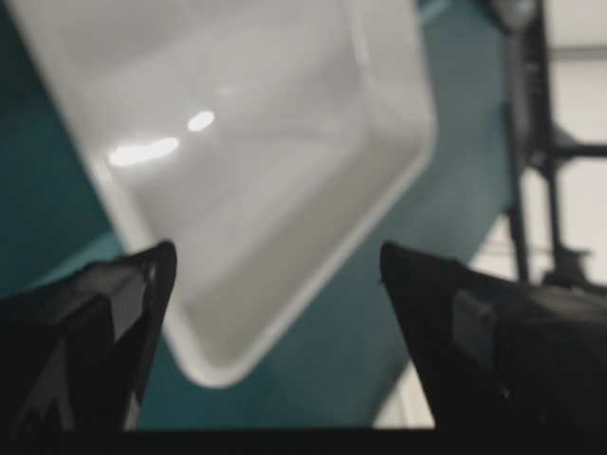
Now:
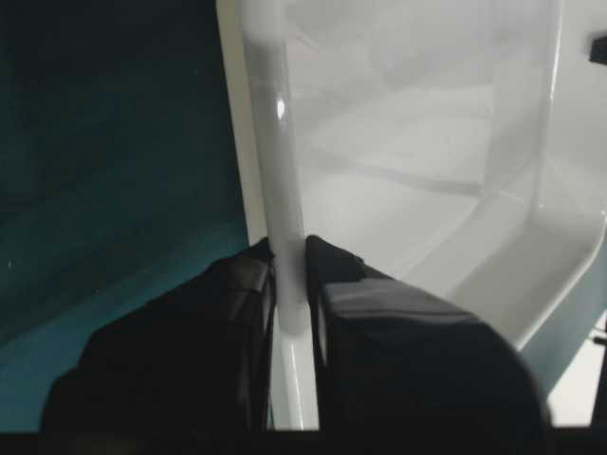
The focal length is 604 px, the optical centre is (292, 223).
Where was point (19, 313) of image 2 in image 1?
out of view
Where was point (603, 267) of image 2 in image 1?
[455, 181]
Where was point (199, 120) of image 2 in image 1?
[21, 81]
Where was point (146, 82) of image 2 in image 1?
out of view
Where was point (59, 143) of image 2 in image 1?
out of view
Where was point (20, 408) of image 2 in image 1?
out of view
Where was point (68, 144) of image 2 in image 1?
out of view
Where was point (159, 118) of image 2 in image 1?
out of view
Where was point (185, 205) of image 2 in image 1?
[25, 142]
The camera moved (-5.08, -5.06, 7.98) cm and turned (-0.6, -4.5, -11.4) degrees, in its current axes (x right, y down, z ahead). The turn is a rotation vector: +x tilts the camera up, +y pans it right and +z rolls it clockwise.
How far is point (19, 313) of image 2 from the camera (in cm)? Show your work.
Same point in image 1: out of view, so can't triangulate
Depth: about 15.0 cm
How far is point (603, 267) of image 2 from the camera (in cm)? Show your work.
Same point in image 1: (455, 181)
Lens distortion: small
With the camera's turn undone = (455, 181) rotated by (0.6, 4.5, 11.4) degrees = (513, 212)
Parallax in x = 513 - 603 = -90 px
Pixels from centre = 513 - 292 = 221 px
Depth = (focal length * move right - pixels from centre * move ahead) / parallax = (604 * (-5.08) - 221 * 7.98) / (-90) = (-3068.32 - 1763.58) / (-90) = -4831.9 / (-90) = 53.7 cm
